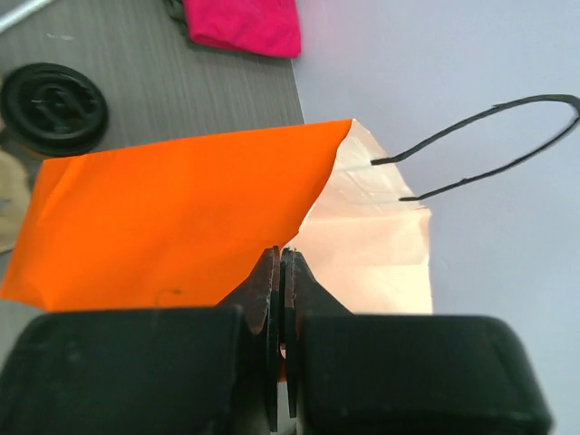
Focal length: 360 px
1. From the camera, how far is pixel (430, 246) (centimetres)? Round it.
The distance between the lens and pixel (430, 246) is 52 centimetres.
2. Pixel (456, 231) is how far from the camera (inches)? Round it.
Along the camera's viewing axis, pixel (456, 231) is 19 inches out.
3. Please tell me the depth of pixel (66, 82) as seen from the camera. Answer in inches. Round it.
From the lens, pixel (66, 82) is about 13 inches away.
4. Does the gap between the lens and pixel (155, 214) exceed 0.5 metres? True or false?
false
